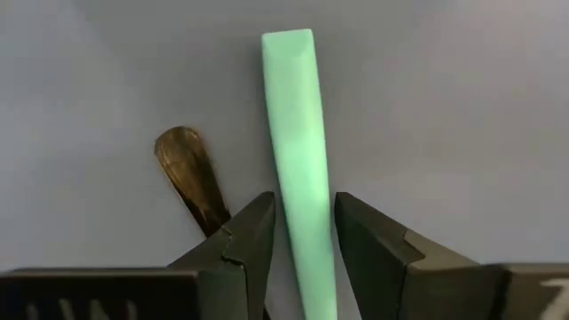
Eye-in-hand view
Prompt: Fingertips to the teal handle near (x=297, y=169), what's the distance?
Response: 2.7 centimeters in a straight line.

